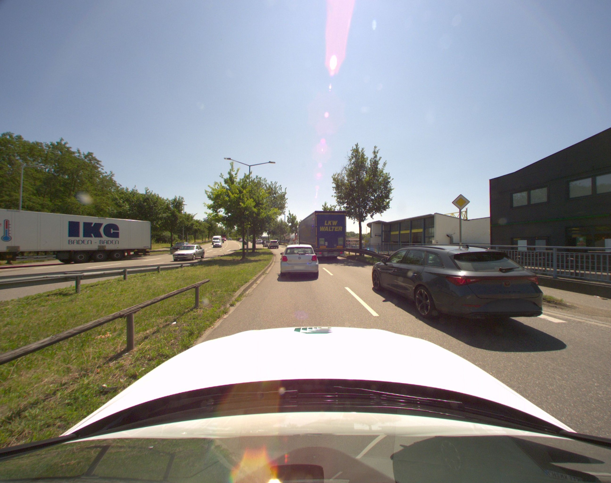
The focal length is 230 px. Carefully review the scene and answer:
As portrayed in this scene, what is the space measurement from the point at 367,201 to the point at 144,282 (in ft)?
52.6

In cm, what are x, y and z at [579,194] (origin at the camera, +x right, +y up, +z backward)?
(1649, 275, -1396)

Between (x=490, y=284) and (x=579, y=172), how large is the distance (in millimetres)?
17634

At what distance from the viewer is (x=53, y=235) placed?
1775 centimetres

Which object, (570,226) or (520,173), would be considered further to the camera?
(520,173)

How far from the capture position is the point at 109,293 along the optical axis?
6786 mm

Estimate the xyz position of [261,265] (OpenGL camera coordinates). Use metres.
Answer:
(-2.77, -1.47, -13.19)

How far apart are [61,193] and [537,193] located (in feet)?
163

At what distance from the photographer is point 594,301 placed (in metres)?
5.77

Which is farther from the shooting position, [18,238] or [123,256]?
[123,256]

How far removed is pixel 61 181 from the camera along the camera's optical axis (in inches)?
1173

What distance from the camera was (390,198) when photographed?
1934 cm

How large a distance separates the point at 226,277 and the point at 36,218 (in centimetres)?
1898

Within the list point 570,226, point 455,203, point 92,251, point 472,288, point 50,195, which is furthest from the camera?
point 50,195

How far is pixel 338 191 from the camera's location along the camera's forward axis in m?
20.5

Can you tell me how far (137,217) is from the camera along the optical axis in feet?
85.8

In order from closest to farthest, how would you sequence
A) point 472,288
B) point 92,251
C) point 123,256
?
point 472,288 < point 92,251 < point 123,256

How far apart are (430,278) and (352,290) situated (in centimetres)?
322

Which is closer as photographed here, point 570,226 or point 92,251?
point 570,226

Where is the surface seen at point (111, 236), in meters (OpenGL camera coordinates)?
(-18.54, 0.36, -21.33)

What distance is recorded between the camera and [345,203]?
75.0 feet

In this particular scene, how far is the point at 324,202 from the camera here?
1290 inches

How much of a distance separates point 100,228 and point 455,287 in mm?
27138
